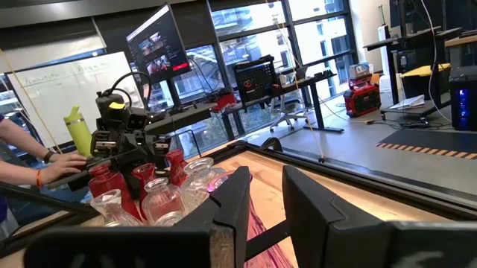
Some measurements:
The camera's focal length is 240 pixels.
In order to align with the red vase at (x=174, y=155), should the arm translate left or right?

Going by the photo, left.

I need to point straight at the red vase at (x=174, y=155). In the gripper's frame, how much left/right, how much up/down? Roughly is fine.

It's 14 cm to the left and 14 cm down in the gripper's frame.

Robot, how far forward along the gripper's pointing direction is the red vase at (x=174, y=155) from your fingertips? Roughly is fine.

32 cm from the fingertips.

